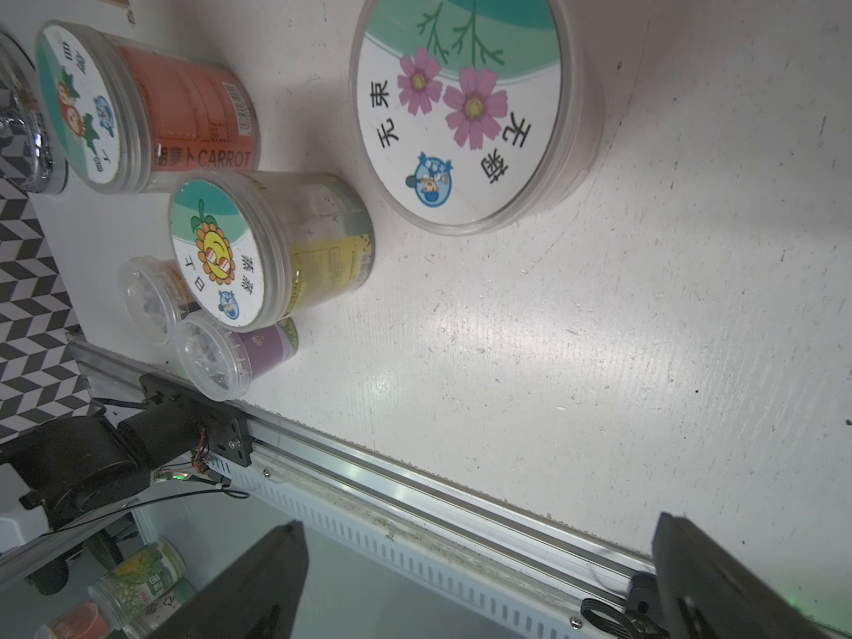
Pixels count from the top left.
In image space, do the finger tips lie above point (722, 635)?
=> yes
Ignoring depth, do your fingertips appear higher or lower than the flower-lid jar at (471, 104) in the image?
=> lower
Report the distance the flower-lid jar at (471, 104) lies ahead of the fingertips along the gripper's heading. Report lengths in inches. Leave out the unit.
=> 2.8
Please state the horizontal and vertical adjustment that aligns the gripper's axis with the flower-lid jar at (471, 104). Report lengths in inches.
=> right: 0.1, then up: 3.8
